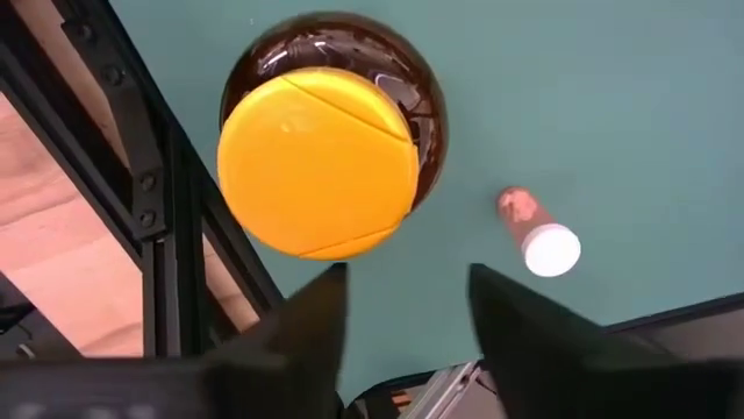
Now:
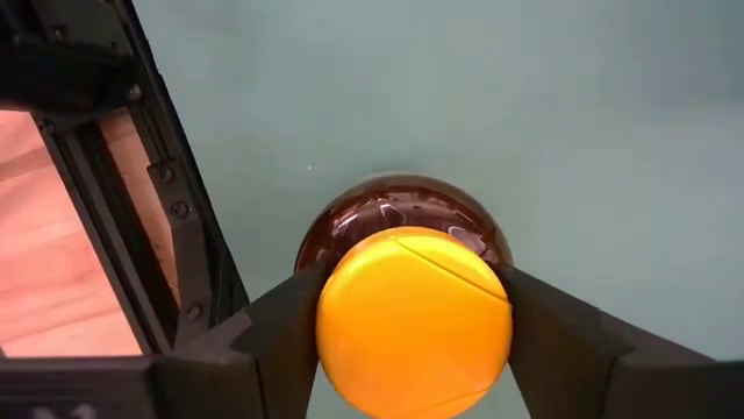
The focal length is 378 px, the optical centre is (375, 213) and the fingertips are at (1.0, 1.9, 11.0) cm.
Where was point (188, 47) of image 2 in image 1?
out of view
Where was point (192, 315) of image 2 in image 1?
[146, 185]
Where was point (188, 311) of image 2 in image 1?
[141, 181]
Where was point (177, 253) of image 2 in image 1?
[119, 126]
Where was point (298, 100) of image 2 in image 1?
out of view
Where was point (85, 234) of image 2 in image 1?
[18, 116]
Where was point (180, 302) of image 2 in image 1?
[133, 174]
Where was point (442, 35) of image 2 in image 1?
out of view
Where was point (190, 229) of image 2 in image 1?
[127, 98]
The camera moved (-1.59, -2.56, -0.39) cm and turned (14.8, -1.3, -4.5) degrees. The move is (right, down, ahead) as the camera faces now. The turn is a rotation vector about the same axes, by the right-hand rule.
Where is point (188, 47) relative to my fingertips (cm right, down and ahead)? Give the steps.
Same point in image 1: out of view, so can't triangulate
Depth by eye ≈ 19.4 cm
Right of the camera = (x − centre x) × depth / focal length = (188 − 375) × 19.4 / 378 = -9.6 cm
Down from the camera = (y − centre y) × depth / focal length = (47 − 213) × 19.4 / 378 = -8.5 cm
From the fingertips = (right, down, depth) − fingertips = (-9.6, -8.5, 19.4) − (1.0, 1.9, 11.0) = (-10.6, -10.4, 8.4) cm
Would closing now pinch that exact spot? no
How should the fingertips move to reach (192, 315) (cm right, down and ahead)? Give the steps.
Same point in image 1: (146, 185)
Lens distortion: small
With the camera's turn undone = (146, 185) rotated by (-14.8, 1.3, 4.5) degrees = (155, 265)
Shift in y = 265 − 315 = -50 px
Pixels from centre = 265 − 213 = 52 px
Depth = (focal length × move down − pixels from centre × move ahead) / shift = (378 × (-2.56) − 52 × (-0.39)) / (-50) = (-967.68 − (-20.28)) / (-50) = -947.4 / (-50) = 18.9 cm
Right of the camera = (x − centre x) × depth / focal length = (192 − 375) × 18.9 / 378 = -9.2 cm
Down from the camera = (y − centre y) × depth / focal length = (315 − 213) × 18.9 / 378 = 5.1 cm
From the fingertips = (right, down, depth) − fingertips = (-9.2, 5.1, 18.9) − (1.0, 1.9, 11.0) = (-10.2, 3.2, 7.9) cm
Would closing now pinch that exact spot? no
